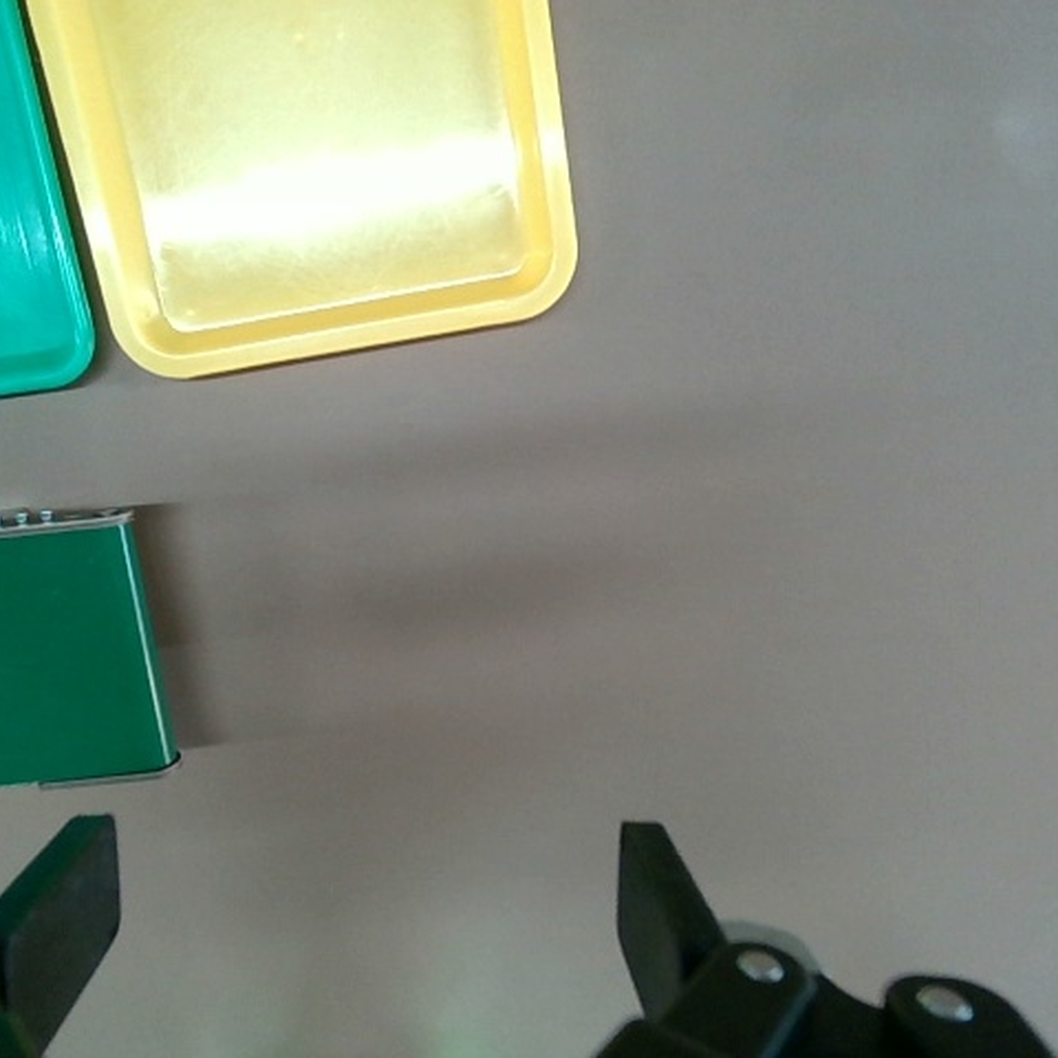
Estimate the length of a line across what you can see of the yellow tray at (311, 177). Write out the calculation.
Real span ≈ 26.4 cm
Opposite edges: (77, 192), (561, 136)
Span in pixels = √((561 - 77)² + (192 - 136)²) = 487 px
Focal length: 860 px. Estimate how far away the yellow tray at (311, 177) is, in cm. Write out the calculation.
Depth = focal length · real span / span in pixels = 860 · 26.4 / 487 = 46.6 cm
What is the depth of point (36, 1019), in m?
0.119
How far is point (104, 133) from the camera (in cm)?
46.2
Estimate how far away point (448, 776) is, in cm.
58.6
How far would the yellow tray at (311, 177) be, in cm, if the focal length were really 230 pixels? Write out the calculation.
Depth = focal length · real span / span in pixels = 230 · 26.4 / 487 = 12.5 cm
